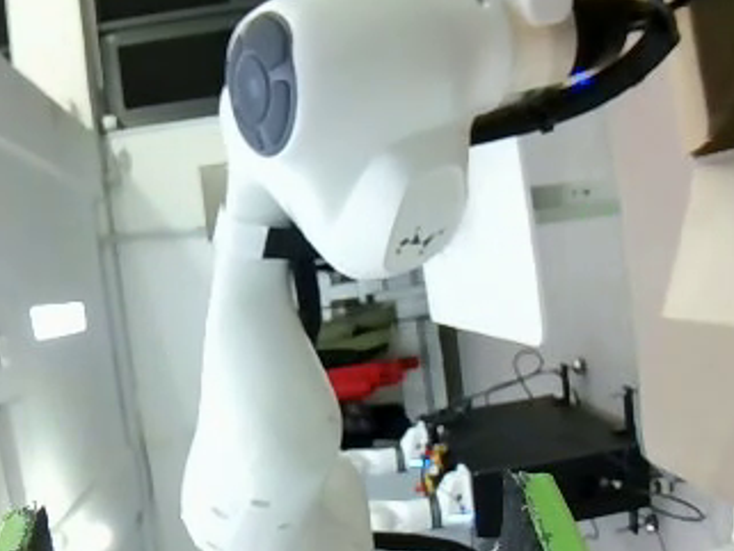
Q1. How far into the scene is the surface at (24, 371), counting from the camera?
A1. ~296.1 cm

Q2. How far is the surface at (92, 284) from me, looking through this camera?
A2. ~380.4 cm

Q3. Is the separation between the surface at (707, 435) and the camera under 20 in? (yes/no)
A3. no

